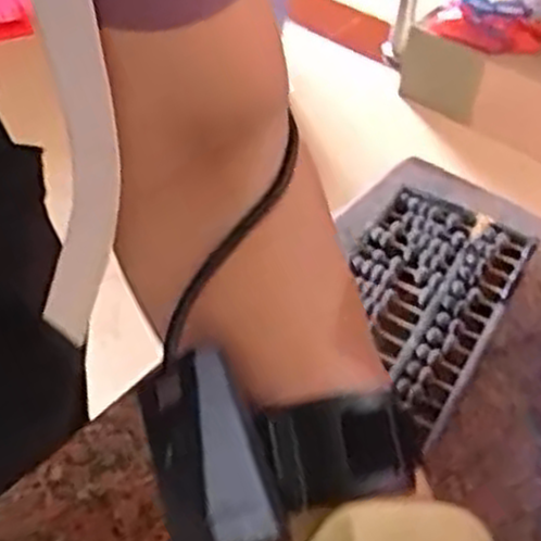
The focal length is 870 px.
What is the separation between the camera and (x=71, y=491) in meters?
0.574

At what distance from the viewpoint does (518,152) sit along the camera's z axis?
72.81 inches

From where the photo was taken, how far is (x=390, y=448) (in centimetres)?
29.4

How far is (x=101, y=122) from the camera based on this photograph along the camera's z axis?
11.40 inches

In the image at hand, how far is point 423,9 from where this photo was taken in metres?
1.968

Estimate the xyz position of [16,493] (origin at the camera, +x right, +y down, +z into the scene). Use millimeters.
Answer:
(-164, 145, 570)

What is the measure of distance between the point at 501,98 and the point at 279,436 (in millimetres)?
1711

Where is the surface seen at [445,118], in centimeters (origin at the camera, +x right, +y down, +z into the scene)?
(40.1, -34.5, 197.0)

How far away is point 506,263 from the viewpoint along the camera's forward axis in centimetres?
71.1

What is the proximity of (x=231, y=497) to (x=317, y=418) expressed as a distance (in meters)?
0.043

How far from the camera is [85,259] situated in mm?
317

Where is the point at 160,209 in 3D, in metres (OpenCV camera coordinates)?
(-0.039, -0.022, 0.316)

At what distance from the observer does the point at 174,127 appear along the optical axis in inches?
12.10

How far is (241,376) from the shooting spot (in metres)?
0.296
